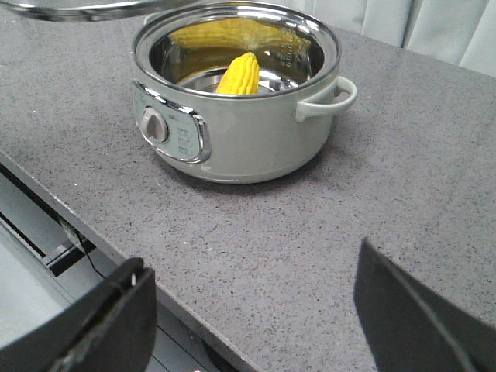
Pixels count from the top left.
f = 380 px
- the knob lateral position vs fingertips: left: 10.2 cm
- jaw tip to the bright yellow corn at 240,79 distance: 38.9 cm
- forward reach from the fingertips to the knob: 29.8 cm
